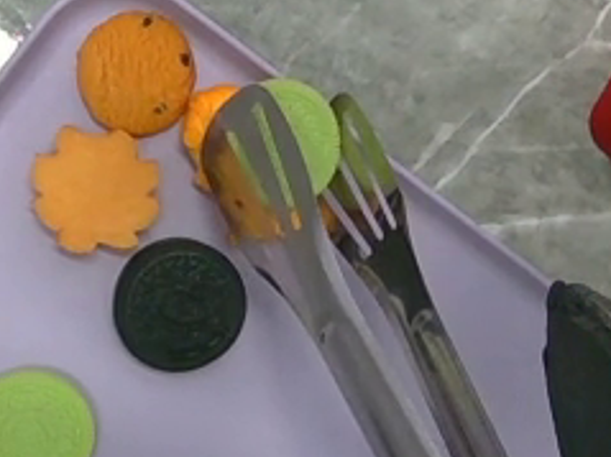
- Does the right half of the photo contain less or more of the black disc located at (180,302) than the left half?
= less
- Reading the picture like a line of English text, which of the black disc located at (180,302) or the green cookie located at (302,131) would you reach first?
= the black disc
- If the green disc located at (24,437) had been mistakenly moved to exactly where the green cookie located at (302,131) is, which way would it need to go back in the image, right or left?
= left
